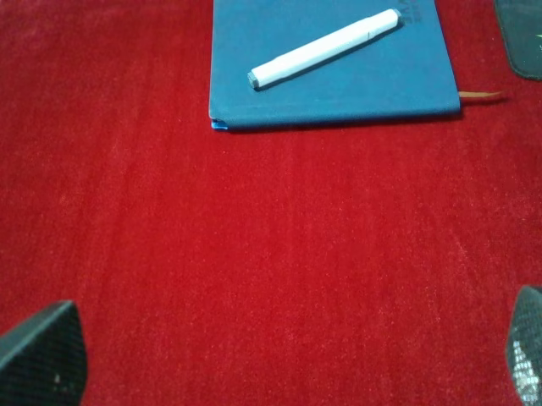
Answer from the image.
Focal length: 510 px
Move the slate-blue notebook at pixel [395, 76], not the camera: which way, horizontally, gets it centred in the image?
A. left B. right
A. left

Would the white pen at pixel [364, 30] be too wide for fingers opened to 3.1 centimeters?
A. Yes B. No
B. No

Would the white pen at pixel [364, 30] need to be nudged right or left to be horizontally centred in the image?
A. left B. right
A. left

